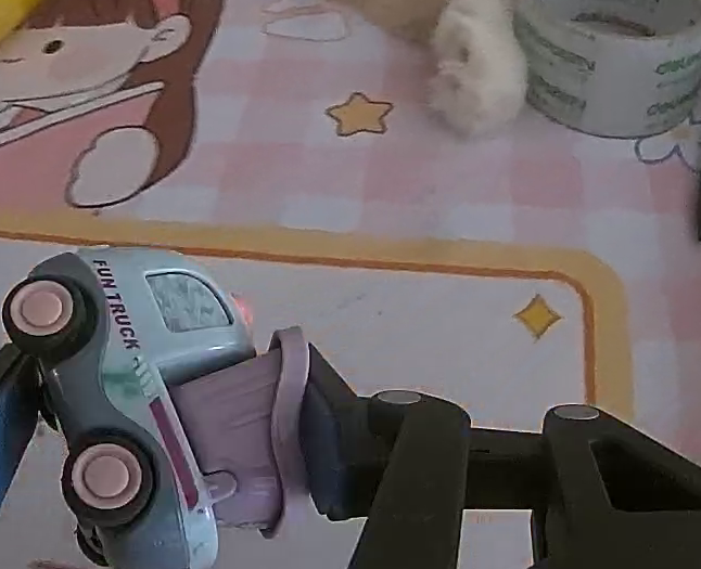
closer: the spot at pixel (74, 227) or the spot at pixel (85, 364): spot at pixel (85, 364)
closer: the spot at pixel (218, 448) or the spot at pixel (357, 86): spot at pixel (218, 448)
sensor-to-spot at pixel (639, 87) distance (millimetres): 279
